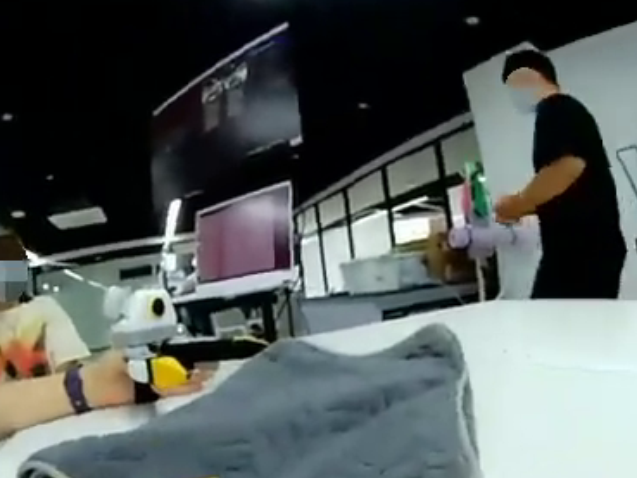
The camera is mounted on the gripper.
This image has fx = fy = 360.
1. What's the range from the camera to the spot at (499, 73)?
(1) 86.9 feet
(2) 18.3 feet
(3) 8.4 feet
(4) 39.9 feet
3
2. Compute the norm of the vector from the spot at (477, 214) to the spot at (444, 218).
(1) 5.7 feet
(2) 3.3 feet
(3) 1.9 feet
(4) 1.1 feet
1
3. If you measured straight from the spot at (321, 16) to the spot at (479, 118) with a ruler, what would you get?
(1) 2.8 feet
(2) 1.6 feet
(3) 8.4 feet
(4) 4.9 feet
4
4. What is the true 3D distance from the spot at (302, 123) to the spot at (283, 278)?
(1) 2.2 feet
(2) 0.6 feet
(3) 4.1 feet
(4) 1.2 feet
4
